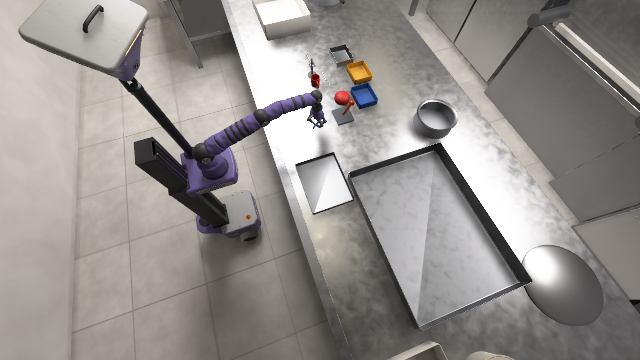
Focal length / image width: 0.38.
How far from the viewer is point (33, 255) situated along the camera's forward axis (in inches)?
77.10

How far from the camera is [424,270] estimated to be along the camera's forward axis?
4.500 feet

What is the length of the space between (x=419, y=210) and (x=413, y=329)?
61.4cm

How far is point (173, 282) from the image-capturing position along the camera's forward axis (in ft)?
7.25

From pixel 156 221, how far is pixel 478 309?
8.507 feet

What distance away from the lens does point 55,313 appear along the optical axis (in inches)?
77.91

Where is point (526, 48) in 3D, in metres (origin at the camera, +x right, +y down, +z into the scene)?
(1.967, -1.252, 2.483)

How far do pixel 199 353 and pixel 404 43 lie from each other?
9.584 ft

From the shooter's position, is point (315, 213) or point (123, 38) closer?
point (123, 38)

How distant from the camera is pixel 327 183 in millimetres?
1586

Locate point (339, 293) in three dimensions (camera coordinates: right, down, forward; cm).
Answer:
(9.9, 57.8, 132.8)

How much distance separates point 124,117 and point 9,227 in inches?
59.55

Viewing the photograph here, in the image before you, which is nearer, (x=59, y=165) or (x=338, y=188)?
(x=338, y=188)

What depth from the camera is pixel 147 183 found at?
260.2 cm

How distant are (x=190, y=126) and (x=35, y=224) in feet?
4.92

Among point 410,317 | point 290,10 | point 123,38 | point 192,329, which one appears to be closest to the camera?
point 123,38

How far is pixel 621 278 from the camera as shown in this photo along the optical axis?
2.09m

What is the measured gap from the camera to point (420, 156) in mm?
1665

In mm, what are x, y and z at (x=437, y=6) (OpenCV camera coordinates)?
(1545, -2281, 3429)

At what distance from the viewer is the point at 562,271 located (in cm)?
135.1

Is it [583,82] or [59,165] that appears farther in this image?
[59,165]

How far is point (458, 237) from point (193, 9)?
3706 millimetres

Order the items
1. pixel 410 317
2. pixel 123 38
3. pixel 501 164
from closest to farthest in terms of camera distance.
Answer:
pixel 123 38 → pixel 410 317 → pixel 501 164
